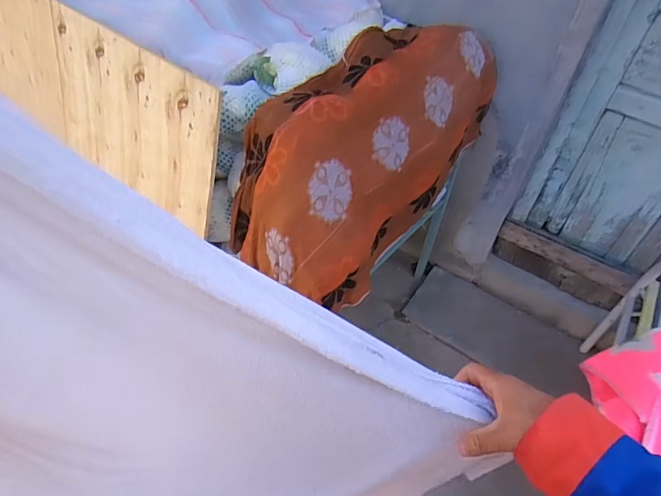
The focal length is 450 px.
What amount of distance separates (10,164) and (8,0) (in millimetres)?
1537

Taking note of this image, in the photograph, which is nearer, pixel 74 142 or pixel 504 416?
pixel 504 416

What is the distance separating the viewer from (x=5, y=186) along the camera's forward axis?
0.861 ft

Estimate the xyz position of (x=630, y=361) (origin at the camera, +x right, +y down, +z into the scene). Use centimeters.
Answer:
(66.8, 25.3, 100.3)

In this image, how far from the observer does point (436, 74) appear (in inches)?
46.50

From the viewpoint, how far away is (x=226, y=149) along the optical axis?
118.3 centimetres

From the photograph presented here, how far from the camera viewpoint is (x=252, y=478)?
48.7 cm

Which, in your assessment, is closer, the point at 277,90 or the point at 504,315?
the point at 277,90

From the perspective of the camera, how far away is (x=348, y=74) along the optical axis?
1155 mm

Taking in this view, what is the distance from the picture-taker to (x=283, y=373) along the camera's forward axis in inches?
15.81

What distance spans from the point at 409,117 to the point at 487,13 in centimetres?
46.8

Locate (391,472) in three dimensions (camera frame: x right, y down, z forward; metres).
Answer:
(0.064, 0.237, 0.476)

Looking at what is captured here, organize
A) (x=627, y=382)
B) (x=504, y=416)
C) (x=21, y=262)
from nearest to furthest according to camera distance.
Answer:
(x=21, y=262) → (x=504, y=416) → (x=627, y=382)

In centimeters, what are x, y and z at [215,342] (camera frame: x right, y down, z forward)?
(-9.7, 8.0, 37.9)

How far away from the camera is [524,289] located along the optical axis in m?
1.773

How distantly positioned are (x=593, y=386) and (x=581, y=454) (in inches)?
37.15

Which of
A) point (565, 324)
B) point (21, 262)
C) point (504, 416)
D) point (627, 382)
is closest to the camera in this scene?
point (21, 262)

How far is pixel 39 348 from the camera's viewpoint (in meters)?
0.345

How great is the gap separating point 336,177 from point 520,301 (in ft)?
3.768

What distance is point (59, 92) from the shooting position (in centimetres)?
138.3

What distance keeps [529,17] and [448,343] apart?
44.58 inches

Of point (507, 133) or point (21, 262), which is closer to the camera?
point (21, 262)

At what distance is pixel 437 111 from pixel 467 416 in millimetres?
955
